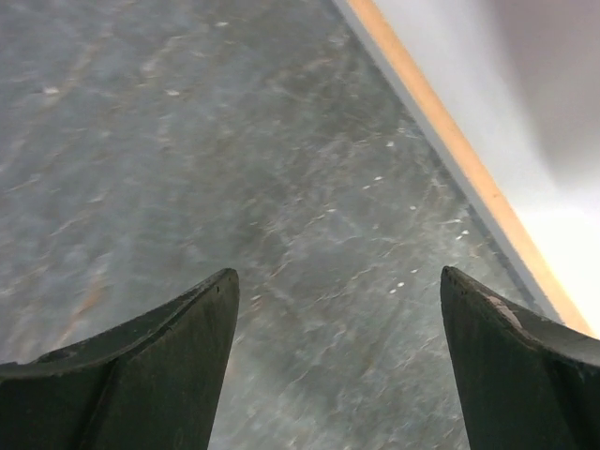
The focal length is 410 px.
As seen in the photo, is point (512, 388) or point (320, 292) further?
point (320, 292)

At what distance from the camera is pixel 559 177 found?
0.937 feet

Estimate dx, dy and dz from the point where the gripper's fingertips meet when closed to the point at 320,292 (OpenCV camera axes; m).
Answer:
(0.001, 0.028, 0.136)

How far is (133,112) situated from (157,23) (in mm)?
64

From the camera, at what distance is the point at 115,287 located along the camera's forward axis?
285 mm

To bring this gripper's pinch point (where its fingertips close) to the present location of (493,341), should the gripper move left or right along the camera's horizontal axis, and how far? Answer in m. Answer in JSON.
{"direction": "right", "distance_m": 0.032}

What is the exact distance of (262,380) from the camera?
0.928ft

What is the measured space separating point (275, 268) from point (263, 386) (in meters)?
0.082

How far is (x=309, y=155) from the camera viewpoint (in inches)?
11.31

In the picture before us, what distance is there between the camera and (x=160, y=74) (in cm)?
28.9

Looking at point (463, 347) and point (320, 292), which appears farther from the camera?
point (320, 292)

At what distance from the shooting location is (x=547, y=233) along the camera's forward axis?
28.4cm

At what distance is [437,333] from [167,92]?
0.835ft

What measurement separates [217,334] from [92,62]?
0.247 meters

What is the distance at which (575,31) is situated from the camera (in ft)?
0.948

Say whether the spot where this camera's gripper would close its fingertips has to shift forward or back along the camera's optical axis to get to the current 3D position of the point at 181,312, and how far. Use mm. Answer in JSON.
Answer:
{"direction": "back", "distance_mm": 46}

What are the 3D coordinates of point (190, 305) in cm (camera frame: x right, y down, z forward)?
(-2.8, 2.1, 10.8)

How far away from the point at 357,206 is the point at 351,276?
0.162 feet

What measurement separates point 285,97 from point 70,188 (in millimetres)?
157

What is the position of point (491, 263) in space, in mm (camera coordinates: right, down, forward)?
(141, 29, 284)

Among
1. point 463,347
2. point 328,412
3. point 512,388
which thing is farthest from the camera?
point 328,412

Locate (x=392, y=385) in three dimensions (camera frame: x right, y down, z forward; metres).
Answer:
(0.066, 0.115, 0.282)

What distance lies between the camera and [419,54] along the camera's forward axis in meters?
0.287

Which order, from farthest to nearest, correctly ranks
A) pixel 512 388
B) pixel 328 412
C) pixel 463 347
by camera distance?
pixel 328 412, pixel 463 347, pixel 512 388

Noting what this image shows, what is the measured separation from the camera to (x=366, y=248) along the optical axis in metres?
0.285

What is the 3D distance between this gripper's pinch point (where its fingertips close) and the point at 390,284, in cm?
14.7

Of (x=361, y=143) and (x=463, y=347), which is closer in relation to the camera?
(x=463, y=347)
